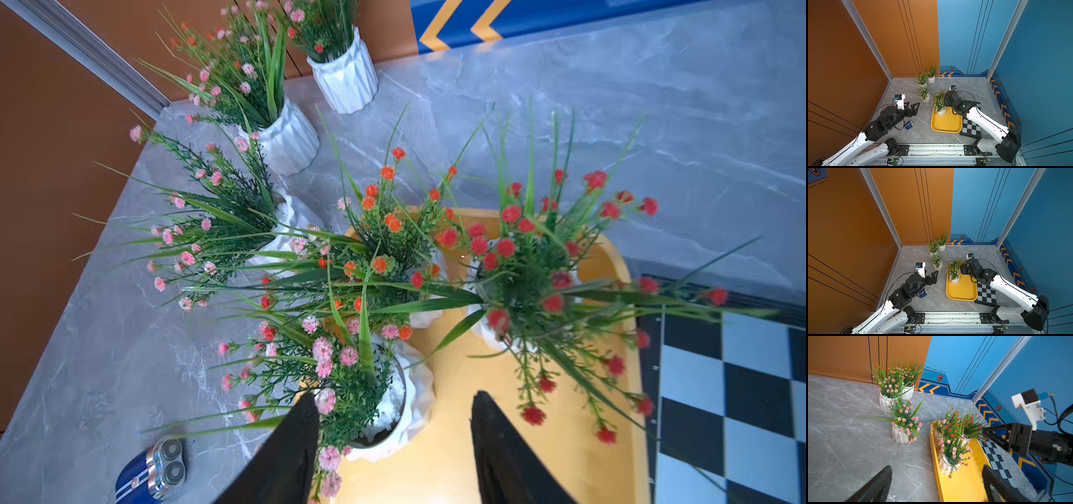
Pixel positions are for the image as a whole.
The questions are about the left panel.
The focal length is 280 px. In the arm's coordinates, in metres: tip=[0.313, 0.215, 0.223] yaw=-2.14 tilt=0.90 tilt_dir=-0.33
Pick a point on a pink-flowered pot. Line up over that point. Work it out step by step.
Pink-flowered pot: pixel (420, 389)
Spot straight below the gripper: (455, 388)
Error right in the image ~ -0.022 m
Error up in the image ~ 0.000 m
Image right, in the arm's axes = (cos(yaw), sin(yaw)) = (cos(-2.14), sin(-2.14)) = (-0.539, -0.842)
Image up, in the arm's axes = (-sin(yaw), cos(yaw)) = (0.842, -0.539)
Move = error right * image right + error up * image up = -0.022 * (-0.539, -0.842) + 0.000 * (0.842, -0.539) = (0.012, 0.019) m
Goal = tip + move = (0.313, 0.215) + (0.012, 0.019) = (0.325, 0.234) m
Distance to move = sqrt(0.012**2 + 0.019**2) = 0.022 m
Lined up before the move (within 0.02 m)? 0.022 >= 0.02, so no
